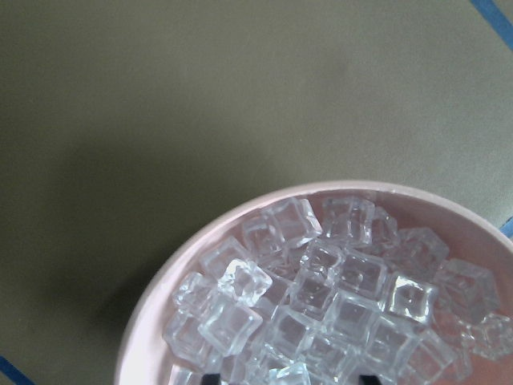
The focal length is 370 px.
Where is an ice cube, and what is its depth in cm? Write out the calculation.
Position in the image: (244, 281)
Edge pixels: (226, 269), (263, 294)
Size in the image = sqrt((263 - 226)^2 + (294 - 269)^2) = 45 px
Physical size: about 2.3 cm
Distance = focal length * physical size / size in the image = 370 * 2.3 / 45 = 18.9 cm
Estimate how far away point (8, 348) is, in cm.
26.3
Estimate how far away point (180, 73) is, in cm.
23.9
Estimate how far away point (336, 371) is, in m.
0.199
